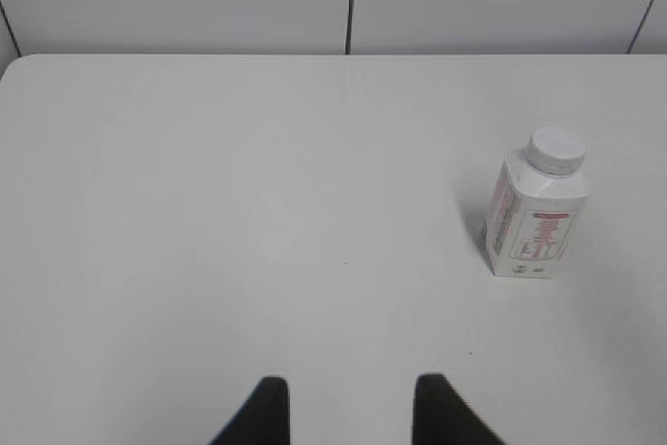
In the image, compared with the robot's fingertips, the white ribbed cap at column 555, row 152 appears higher.
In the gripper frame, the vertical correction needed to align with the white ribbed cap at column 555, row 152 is 0.4 inches up.
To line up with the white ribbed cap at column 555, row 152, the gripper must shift right.
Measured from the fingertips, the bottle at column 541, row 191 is 11.2 inches away.
